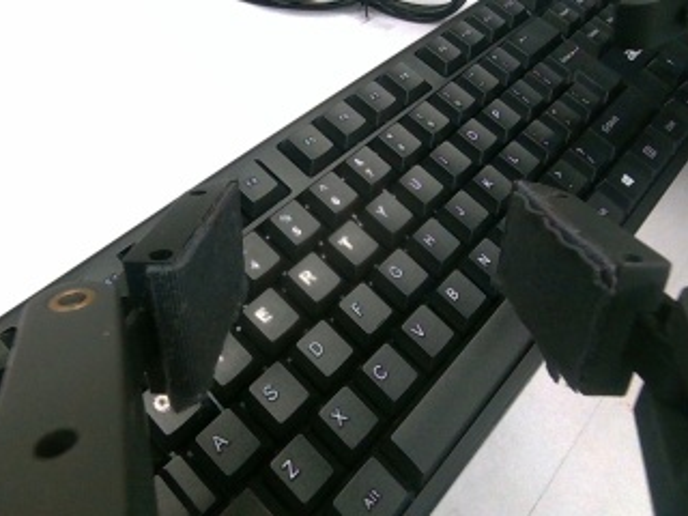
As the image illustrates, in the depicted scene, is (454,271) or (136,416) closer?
(136,416)

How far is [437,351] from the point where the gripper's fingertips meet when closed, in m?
0.06

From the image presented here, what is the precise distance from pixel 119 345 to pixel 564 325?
0.252ft

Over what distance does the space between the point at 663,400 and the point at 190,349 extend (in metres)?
0.08

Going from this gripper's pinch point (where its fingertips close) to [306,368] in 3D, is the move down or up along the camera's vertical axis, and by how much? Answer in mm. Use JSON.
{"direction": "down", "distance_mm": 38}

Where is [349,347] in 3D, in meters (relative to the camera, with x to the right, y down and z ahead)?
(0.002, 0.027, 0.144)

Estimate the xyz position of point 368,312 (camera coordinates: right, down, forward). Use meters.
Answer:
(0.008, 0.018, 0.150)

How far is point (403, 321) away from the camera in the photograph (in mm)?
155

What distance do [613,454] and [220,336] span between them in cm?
14.5

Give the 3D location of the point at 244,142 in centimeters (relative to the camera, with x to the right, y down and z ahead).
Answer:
(-4.3, -4.9, 20.0)

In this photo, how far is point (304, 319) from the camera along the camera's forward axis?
14.8 cm

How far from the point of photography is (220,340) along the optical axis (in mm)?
98

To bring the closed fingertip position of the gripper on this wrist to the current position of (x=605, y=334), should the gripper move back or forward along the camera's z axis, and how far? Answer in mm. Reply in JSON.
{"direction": "back", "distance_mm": 29}

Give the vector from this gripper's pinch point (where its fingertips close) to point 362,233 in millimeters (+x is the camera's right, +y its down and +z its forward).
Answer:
(2, -4, 55)

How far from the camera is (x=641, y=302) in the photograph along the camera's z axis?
7.7 cm

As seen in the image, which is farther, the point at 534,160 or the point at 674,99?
the point at 674,99

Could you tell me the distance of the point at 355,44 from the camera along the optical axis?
0.24 m

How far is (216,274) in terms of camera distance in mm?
94

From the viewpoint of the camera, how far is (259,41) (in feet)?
0.76

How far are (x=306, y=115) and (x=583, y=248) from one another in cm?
13.2

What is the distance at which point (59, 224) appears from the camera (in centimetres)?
17.0

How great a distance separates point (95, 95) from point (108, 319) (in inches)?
6.62

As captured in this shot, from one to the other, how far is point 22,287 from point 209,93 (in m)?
0.11

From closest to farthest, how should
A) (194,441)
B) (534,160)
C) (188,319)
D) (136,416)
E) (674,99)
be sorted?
(136,416)
(188,319)
(194,441)
(534,160)
(674,99)

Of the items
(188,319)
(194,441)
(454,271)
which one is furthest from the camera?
(454,271)

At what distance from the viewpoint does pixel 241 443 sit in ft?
0.42
